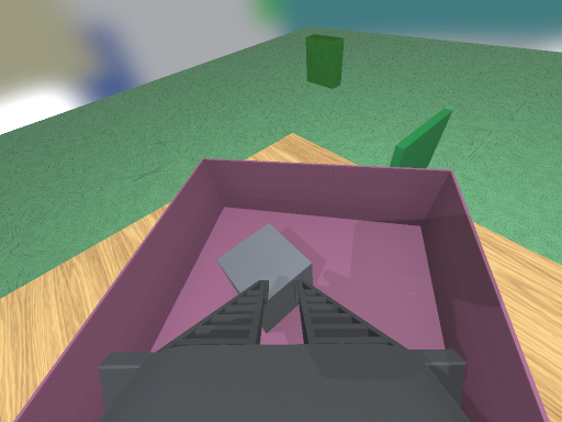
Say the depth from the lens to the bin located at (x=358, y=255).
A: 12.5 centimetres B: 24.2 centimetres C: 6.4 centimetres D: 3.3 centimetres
B
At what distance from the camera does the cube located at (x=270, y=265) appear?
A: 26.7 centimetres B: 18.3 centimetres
B
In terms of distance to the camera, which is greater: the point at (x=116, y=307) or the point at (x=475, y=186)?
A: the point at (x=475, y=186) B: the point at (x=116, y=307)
A
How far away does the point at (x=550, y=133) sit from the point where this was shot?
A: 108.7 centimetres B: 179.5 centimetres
B
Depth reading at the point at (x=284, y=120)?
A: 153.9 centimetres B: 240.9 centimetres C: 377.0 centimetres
B
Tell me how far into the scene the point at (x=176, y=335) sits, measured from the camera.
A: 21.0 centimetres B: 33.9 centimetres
A
